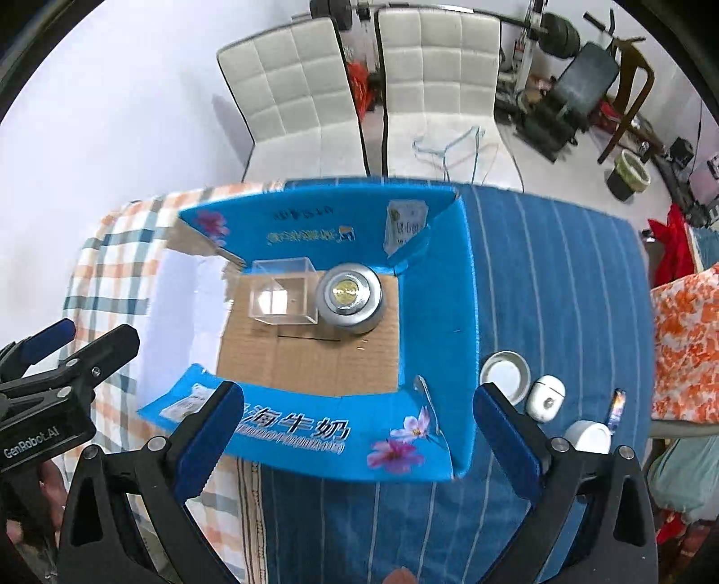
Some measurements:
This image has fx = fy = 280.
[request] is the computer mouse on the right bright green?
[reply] no, the mouse is white.
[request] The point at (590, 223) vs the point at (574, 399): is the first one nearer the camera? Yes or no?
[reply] No
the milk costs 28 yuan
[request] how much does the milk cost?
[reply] 28 yuan
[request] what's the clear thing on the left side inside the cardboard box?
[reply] a clear plastic container
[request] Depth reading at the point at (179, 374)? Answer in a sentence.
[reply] Relative to the camera, the point at (179, 374) sits at a depth of 29.2 cm.
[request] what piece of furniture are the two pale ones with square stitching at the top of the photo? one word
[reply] chairs
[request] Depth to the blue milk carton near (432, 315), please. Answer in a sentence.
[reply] The blue milk carton near (432, 315) appears at a camera distance of 25.8 cm.
